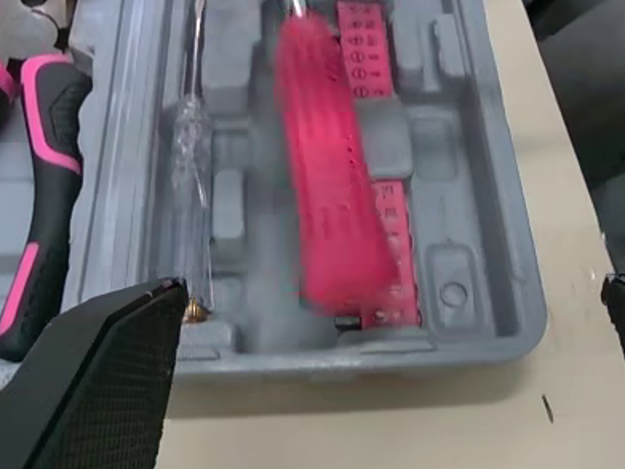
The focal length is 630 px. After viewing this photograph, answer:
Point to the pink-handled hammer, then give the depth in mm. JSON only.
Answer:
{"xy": [317, 144], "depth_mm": 183}

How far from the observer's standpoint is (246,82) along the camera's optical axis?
0.687ft

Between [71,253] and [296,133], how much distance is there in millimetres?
73

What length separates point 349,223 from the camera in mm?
169

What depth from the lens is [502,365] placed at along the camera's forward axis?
174 mm

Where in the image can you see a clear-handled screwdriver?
(191, 176)

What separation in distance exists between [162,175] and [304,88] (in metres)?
0.051

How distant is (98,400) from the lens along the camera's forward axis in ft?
0.227

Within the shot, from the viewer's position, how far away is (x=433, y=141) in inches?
7.80

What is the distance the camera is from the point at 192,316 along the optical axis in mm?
171

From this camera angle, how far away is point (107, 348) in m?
0.073

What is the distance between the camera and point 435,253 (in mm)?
181

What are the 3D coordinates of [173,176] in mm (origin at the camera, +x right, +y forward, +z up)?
(-42, 192, 17)

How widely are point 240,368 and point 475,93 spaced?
0.388 feet

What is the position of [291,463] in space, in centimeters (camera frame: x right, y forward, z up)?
(-0.5, 16.6, -6.1)

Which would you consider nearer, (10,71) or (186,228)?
(186,228)

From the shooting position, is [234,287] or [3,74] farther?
[3,74]

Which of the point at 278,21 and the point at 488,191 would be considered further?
the point at 278,21

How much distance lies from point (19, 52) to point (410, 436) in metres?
0.177
